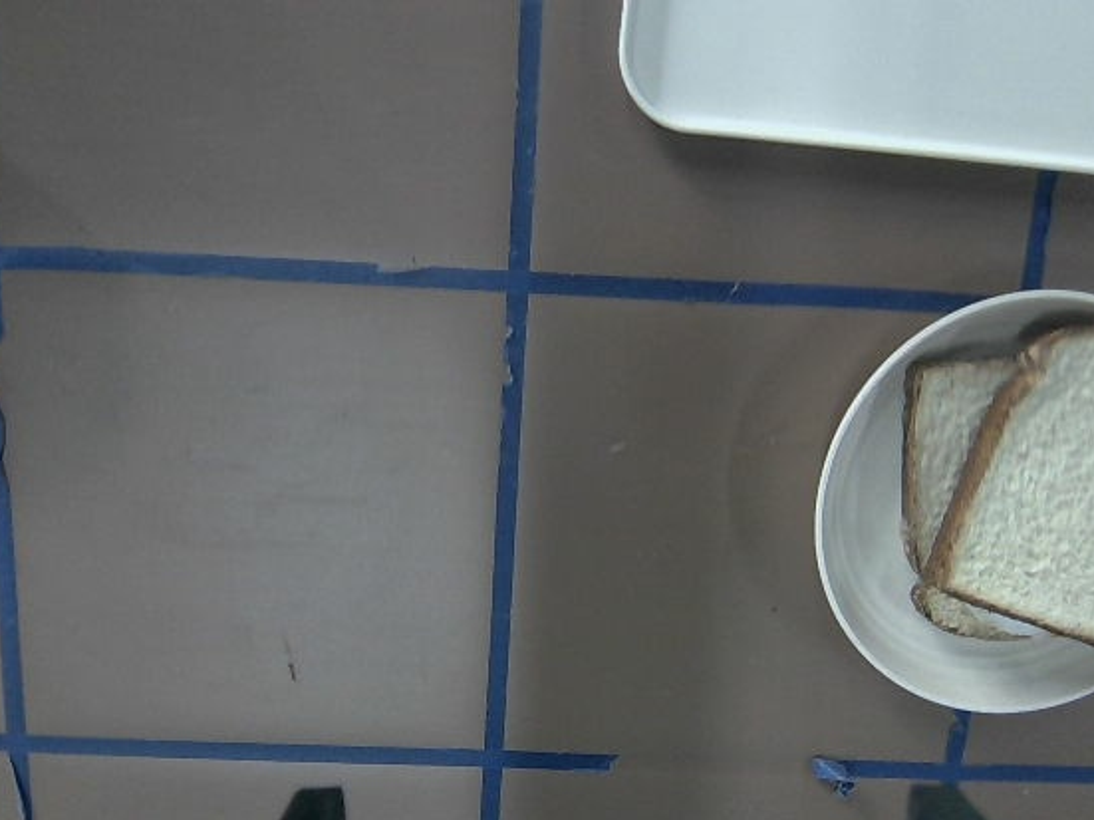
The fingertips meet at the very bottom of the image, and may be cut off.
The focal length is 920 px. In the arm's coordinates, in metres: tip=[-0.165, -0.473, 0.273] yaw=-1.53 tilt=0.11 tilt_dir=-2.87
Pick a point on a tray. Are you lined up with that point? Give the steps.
Tray: pixel (1043, 84)
Spot straight below the gripper: (558, 474)
Gap right in the image ≈ 0.217 m
Gap up in the image ≈ 0.177 m
Image right, in the arm's axes = (cos(yaw), sin(yaw)) = (cos(-1.53), sin(-1.53)) = (0.041, -0.999)
Image up, in the arm's axes = (-sin(yaw), cos(yaw)) = (0.999, 0.041)
Move = gap right × image right + gap up × image up = 0.217 × (0.041, -0.999) + 0.177 × (0.999, 0.041) = (0.186, -0.210) m
New position = tip + move = (-0.165, -0.473) + (0.186, -0.210) = (0.021, -0.683) m
Length of the move = √(0.186² + (-0.210)²) = 0.281 m
Lined up (within 0.02 m)? 0.281 ≥ 0.02, so no
